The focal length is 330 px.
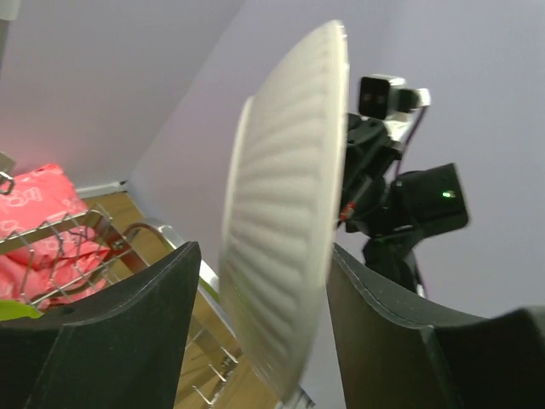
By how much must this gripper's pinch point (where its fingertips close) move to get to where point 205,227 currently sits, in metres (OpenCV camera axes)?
(-0.185, 0.034, 0.774)

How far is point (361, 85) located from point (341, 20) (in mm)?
413

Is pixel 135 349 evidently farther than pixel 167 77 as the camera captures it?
No

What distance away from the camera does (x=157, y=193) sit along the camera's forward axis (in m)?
0.970

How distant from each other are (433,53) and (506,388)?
72.0 cm

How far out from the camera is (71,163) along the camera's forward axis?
30.55 inches

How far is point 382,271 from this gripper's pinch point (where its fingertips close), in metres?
0.258

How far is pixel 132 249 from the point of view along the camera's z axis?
397 millimetres

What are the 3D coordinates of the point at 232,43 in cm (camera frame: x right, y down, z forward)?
(-9.9, -38.8, 78.1)

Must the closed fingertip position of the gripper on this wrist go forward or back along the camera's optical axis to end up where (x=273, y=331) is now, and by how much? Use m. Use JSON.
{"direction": "back", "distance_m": 0.031}

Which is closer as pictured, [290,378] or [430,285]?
[290,378]

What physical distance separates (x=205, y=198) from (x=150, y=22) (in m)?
0.432

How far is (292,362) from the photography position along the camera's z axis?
112 millimetres

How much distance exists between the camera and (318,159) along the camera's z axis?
4.13 inches

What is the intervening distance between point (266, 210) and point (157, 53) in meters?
0.697

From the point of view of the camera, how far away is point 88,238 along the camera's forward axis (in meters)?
0.707

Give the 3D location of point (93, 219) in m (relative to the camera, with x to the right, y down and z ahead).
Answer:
(-0.213, 0.013, 0.389)

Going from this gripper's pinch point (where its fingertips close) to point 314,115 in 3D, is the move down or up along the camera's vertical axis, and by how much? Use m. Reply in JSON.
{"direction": "up", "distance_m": 0.050}

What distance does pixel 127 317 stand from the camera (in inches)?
3.14

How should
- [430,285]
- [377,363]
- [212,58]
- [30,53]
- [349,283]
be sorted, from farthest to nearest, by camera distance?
[212,58]
[430,285]
[30,53]
[349,283]
[377,363]

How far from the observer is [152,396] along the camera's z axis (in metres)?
0.095

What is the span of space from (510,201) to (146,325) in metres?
0.718

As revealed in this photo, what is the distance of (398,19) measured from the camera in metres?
0.637

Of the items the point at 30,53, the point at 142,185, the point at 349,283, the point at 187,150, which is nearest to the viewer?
the point at 349,283

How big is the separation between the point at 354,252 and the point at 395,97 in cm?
47.3

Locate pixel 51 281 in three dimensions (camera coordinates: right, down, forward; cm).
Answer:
(-42.8, 13.9, 63.2)

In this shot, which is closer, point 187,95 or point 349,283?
point 349,283
